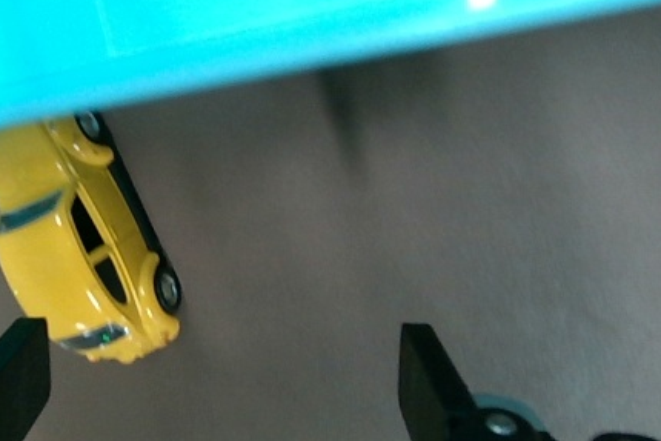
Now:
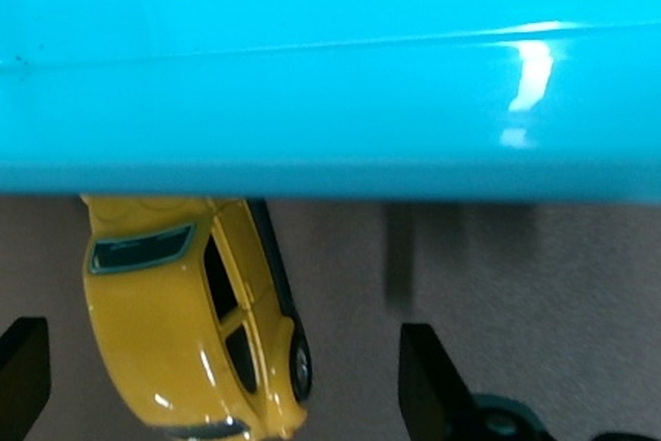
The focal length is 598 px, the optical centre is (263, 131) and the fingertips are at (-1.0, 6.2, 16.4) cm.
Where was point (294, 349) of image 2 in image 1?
[159, 275]
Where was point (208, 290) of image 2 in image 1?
[76, 232]
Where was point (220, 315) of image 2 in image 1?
[88, 249]
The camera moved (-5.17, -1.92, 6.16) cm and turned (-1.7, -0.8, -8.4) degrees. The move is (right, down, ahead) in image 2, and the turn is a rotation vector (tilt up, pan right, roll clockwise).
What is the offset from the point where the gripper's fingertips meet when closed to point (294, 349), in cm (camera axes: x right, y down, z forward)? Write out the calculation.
In image 1: (159, 275)
Lens distortion: small
Corrected for the turn = (159, 275) rotated by (1.7, 0.8, 8.4) degrees = (150, 240)
Parallax in x = 150 - 294 = -144 px
Pixels from centre = 150 - 263 = -113 px
Depth = (focal length * move right - pixels from centre * move ahead) / parallax = (598 * (-5.17) - (-113) * 6.16) / (-144) = (-3091.66 - (-696.08)) / (-144) = -2395.58 / (-144) = 16.6 cm
Right of the camera = (x - centre x) * depth / focal length = (294 - 263) * 16.6 / 598 = 0.9 cm
Down from the camera = (y - centre y) * depth / focal length = (349 - 131) * 16.6 / 598 = 6.1 cm
Offset = (right, down, depth) - fingertips = (0.9, 6.1, 16.6) - (-1.0, 6.2, 16.4) = (1.9, -0.1, 0.2) cm
Between the fingers? yes
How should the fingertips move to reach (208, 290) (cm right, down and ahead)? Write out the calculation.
In image 1: (76, 232)
Lens distortion: small
Corrected for the turn = (76, 232) rotated by (1.7, 0.8, 8.4) degrees = (74, 186)
Parallax in x = 74 - 208 = -134 px
Pixels from centre = 74 - 263 = -189 px
Depth = (focal length * move right - pixels from centre * move ahead) / parallax = (598 * (-5.17) - (-189) * 6.16) / (-134) = (-3091.66 - (-1164.24)) / (-134) = -1927.42 / (-134) = 14.4 cm
Right of the camera = (x - centre x) * depth / focal length = (208 - 263) * 14.4 / 598 = -1.3 cm
Down from the camera = (y - centre y) * depth / focal length = (290 - 131) * 14.4 / 598 = 3.8 cm
Offset = (right, down, depth) - fingertips = (-1.3, 3.8, 14.4) - (-1.0, 6.2, 16.4) = (-0.3, -2.4, -2.0) cm
Between the fingers? no
